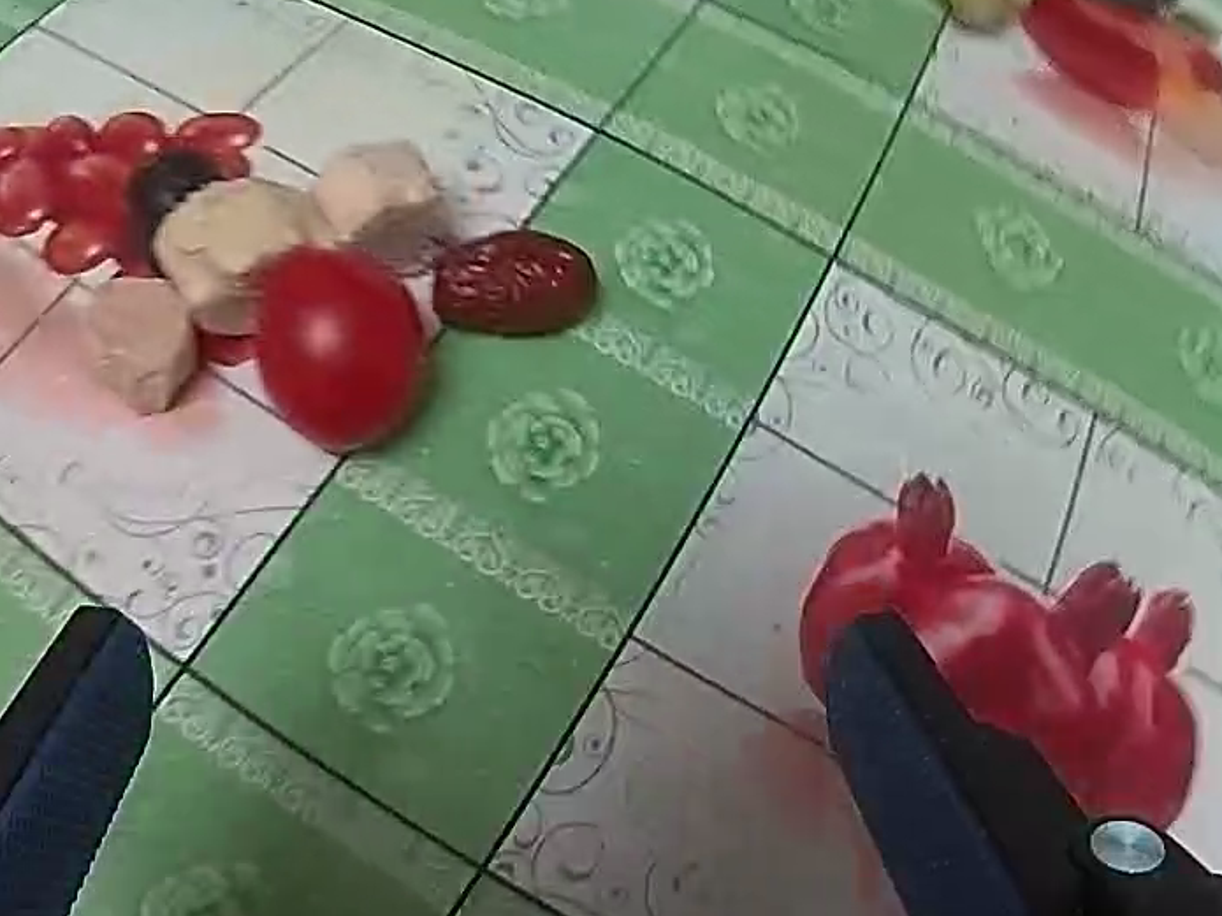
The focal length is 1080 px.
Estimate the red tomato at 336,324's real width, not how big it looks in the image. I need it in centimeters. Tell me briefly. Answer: Measured across, the red tomato at 336,324 comes to 2.8 centimeters.
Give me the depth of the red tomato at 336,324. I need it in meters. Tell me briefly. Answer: The depth of the red tomato at 336,324 is 0.174 meters.
